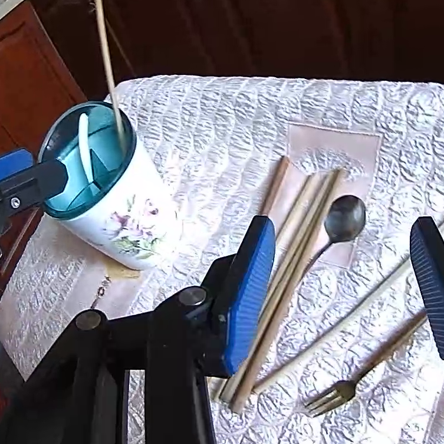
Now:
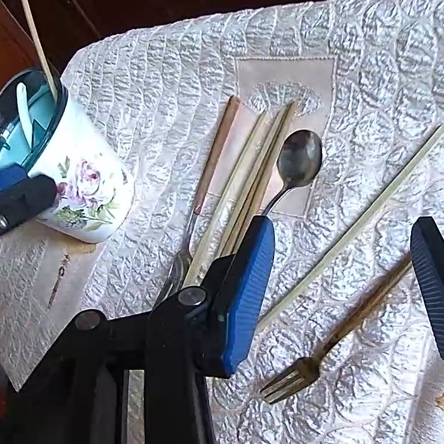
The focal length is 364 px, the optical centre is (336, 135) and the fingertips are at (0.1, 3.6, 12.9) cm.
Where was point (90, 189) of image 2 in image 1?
[148, 223]
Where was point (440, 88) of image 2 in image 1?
out of view
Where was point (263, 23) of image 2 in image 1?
[318, 96]
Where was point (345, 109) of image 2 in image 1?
[385, 180]
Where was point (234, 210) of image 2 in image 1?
[285, 257]
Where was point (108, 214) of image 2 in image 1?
[158, 246]
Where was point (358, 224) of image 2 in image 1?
[392, 276]
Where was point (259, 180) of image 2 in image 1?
[310, 234]
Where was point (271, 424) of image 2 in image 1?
[310, 434]
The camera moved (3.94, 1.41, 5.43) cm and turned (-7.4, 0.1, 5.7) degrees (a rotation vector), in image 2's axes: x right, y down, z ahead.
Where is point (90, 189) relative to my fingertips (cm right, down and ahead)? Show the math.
Match in image 1: (148, 223)
Lens distortion: too large to triangulate
Estimated depth ~ 25.1 cm
Right of the camera ~ -20.6 cm
Down from the camera ~ 4.5 cm
From the fingertips = (right, down, depth) - fingertips = (-20.6, 4.5, 25.1) - (0.1, 3.6, 12.9) = (-20.7, 0.9, 12.2) cm
Is that point where the fingertips would close? no
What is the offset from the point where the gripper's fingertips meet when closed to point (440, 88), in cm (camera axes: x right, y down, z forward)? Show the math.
Match in image 1: out of view, so can't triangulate
Estimated depth ~ 25.6 cm
Right of the camera ~ 7.5 cm
Down from the camera ~ -3.5 cm
From the fingertips = (right, down, depth) - fingertips = (7.5, -3.5, 25.6) - (0.1, 3.6, 12.9) = (7.4, -7.1, 12.7) cm
Is that point where the fingertips would close? no
